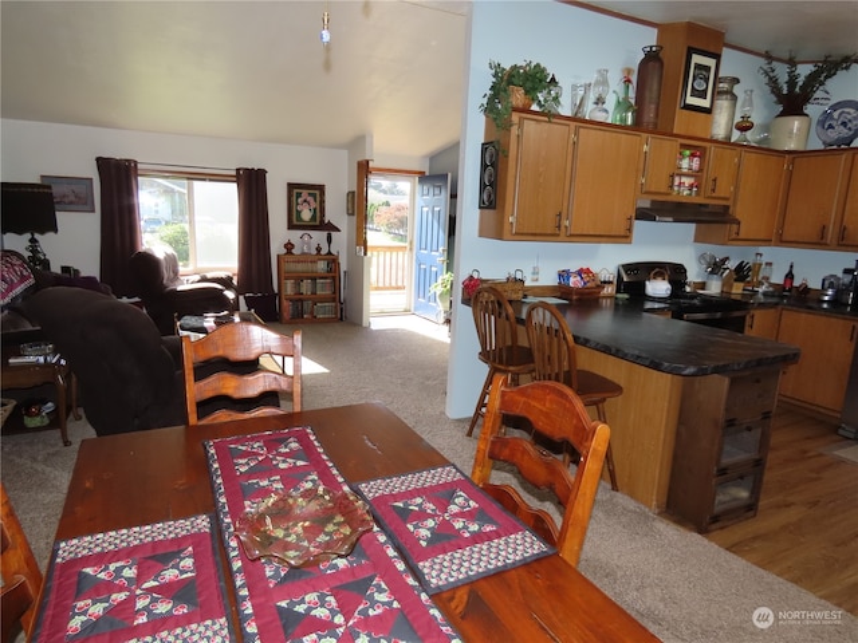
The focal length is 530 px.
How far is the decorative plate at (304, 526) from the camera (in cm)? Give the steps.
Endpoints: (236, 537), (372, 518)
Real size ≈ 26.7 cm
Size in the image = √((372 - 236)² + (537 - 518)²) = 137 px
Distance = focal length × real size / size in the image = 530 × 26.7 / 137 = 103.3 cm
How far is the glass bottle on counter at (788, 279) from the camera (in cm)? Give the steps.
Endpoints: (791, 262), (788, 293)
Real size ≈ 26.9 cm
Size in the image = √((791 - 788)² + (293 - 262)²) = 31 px
Distance = focal length × real size / size in the image = 530 × 26.9 / 31 = 459.9 cm
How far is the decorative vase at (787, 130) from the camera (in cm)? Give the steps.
Endpoints: (768, 132), (809, 132)
Real size ≈ 31.6 cm
Size in the image = 809 - 768 = 41 px
Distance = focal length × real size / size in the image = 530 × 31.6 / 41 = 408.5 cm
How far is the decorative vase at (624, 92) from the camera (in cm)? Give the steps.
Endpoints: (627, 66), (621, 125)
Real size ≈ 39.5 cm
Size in the image = √((627 - 621)² + (125 - 66)²) = 59 px
Distance = focal length × real size / size in the image = 530 × 39.5 / 59 = 354.8 cm
